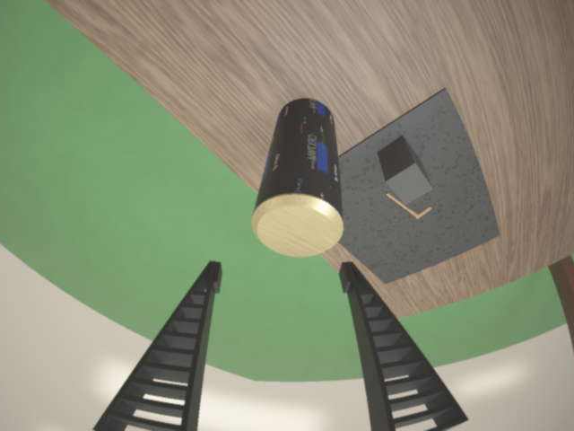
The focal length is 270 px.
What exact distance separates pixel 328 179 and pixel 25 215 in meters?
2.716

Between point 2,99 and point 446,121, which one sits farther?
point 2,99

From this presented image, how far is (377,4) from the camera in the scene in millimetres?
158

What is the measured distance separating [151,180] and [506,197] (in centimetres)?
130.7

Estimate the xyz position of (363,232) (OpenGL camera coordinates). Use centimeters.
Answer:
(10.0, -2.1, -34.4)

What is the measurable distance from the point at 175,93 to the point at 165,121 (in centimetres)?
83.7

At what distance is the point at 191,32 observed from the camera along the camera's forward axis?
0.185m

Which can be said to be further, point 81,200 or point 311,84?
point 81,200

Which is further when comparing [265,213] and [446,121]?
[446,121]

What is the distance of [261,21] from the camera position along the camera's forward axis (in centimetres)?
17.8

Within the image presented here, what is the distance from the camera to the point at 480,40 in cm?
15.9

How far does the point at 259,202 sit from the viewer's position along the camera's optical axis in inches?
5.82

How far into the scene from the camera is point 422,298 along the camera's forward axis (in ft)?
1.546

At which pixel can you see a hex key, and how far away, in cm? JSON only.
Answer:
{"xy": [406, 207], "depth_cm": 30.0}

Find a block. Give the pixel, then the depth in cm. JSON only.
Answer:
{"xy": [404, 171], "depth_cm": 21.5}

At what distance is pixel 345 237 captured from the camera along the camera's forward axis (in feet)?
1.166

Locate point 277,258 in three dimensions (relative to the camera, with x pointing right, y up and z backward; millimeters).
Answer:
(-52, -242, -1534)

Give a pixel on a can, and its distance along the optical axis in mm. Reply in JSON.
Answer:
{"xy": [300, 183], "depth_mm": 143}

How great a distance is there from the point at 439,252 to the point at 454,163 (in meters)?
0.161

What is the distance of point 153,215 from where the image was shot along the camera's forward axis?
4.500ft
